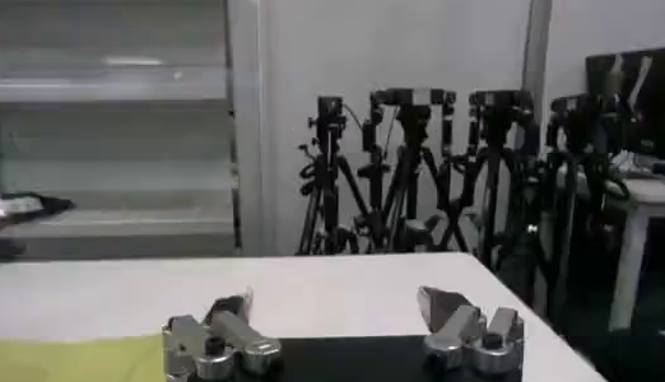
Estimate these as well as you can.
what depth is the point at [164, 19] at
No need to be exact.
Depth: 1.5 m.
Give the depth of the point at [27, 154] relative to the camera. No need to be exact.
The point at [27, 154] sits about 1.5 m away.
Distance between the point at [590, 294] and the point at [380, 178] please
No need to be exact.
Estimated: 0.9 m.
The point at [361, 54] is how far from the point at [621, 21]? No need to be exact.
Around 1.1 m.
Judging by depth only, is the point at [621, 21] nearer to the viewer than the point at [590, 294]?
nope
checking depth order, the point at [361, 54] or the point at [380, 178] nearer the camera?
The point at [380, 178] is closest.
How far is the point at [164, 19] to the point at [94, 70]? No need to be exact.
The distance is about 0.3 m.
